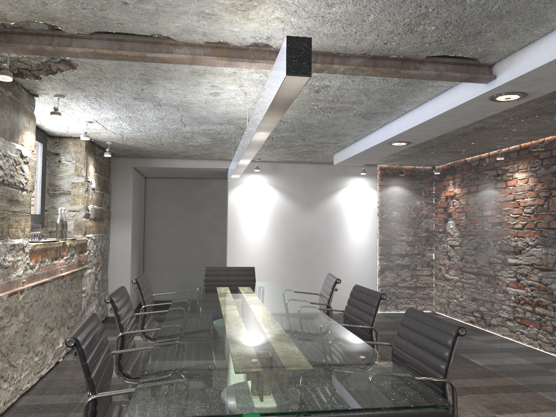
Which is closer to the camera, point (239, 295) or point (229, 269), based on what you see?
point (239, 295)

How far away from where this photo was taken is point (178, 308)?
2926 millimetres

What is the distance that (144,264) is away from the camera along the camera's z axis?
25.7ft

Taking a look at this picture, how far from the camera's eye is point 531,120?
148 inches

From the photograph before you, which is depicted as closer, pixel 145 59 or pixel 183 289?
pixel 145 59

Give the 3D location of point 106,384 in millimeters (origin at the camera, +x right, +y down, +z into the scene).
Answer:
(-658, 673, 1844)

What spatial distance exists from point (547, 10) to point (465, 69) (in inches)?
26.7

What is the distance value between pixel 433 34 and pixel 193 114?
2.26 meters

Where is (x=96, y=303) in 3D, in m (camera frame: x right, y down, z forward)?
(-2.14, 1.12, 5.69)

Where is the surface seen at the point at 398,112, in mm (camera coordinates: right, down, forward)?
(971, -775, 3871)

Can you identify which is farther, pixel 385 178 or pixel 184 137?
pixel 385 178

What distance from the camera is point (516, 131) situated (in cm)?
393

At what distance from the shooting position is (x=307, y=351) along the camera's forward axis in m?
1.95

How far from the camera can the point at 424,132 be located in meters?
4.00

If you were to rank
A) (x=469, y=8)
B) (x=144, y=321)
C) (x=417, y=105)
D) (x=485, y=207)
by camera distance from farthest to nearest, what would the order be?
(x=485, y=207)
(x=417, y=105)
(x=144, y=321)
(x=469, y=8)

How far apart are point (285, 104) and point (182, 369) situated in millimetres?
984

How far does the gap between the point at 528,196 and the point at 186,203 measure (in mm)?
5449

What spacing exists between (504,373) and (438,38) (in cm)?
299

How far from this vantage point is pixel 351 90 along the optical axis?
3.30 metres

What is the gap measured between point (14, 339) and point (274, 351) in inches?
85.0

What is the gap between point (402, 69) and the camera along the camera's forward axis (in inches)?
105

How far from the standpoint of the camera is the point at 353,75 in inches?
117

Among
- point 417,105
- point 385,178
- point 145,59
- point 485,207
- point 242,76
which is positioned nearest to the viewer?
point 145,59
